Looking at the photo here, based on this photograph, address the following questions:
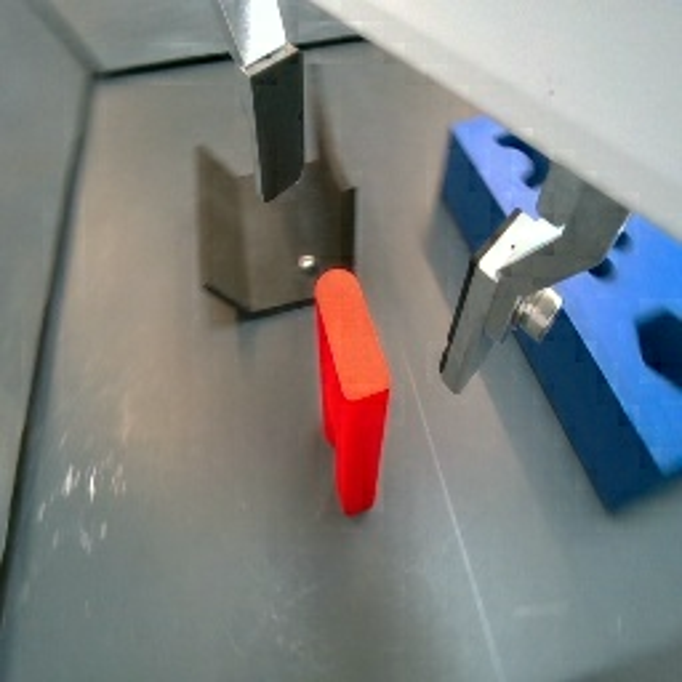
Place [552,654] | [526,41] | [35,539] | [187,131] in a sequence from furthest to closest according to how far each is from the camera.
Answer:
[187,131], [35,539], [552,654], [526,41]

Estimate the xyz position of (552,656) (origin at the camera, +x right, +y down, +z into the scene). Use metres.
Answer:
(0.112, 0.120, 0.210)

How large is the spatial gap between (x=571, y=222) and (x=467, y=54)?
0.036m

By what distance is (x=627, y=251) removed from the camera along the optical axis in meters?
0.266

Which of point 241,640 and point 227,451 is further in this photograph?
point 227,451

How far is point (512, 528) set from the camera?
23.9 cm

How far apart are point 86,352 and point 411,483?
0.236 metres

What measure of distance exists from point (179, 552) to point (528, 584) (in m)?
0.194

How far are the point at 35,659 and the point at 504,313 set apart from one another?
0.843ft

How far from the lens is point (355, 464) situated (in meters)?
0.200

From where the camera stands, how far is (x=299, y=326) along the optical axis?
306 mm

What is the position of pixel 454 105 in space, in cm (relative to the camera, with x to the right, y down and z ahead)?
(12.5, -18.5, 42.9)

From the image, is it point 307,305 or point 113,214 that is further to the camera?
point 113,214

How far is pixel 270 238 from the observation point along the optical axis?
33.6 centimetres

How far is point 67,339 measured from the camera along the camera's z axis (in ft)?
0.993

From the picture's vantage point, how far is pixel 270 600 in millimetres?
224

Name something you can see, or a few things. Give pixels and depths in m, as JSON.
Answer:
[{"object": "dark olive-brown notched holder", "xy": [267, 241], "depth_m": 0.335}]

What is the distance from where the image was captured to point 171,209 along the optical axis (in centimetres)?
36.4
